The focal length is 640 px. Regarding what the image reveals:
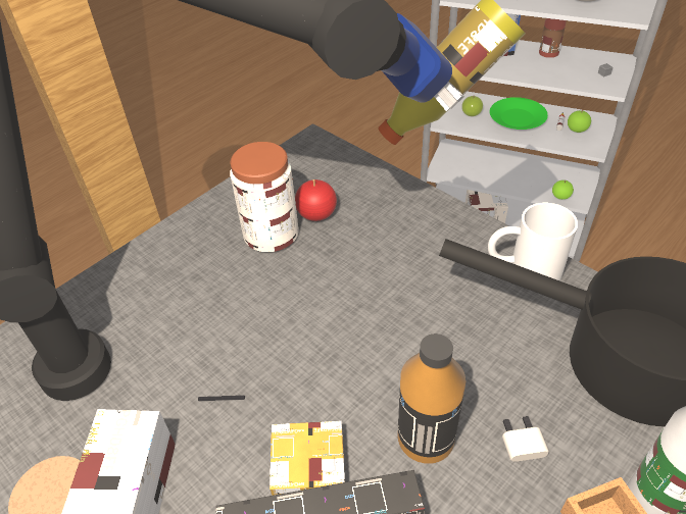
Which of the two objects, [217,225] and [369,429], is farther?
[217,225]

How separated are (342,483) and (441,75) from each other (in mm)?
413

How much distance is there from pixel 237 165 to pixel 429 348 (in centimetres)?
38.4

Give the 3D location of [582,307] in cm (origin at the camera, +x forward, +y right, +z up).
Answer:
(72.9, 26.8, -5.7)

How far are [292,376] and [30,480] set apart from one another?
31.2 cm

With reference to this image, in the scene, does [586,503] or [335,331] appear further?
[335,331]

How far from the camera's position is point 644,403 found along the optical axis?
0.693 meters

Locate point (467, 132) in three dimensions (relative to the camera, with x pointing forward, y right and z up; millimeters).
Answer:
(1983, 380, 384)

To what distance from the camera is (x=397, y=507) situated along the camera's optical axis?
617 millimetres

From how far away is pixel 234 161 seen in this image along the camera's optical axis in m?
0.841

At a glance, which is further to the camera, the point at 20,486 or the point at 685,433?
the point at 20,486

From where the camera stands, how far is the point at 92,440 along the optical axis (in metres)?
0.643

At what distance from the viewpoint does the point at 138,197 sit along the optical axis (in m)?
1.992

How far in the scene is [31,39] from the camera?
150.8 cm

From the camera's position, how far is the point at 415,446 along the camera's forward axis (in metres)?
0.674

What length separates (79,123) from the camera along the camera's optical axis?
171.3 cm

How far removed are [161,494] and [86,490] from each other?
0.090m
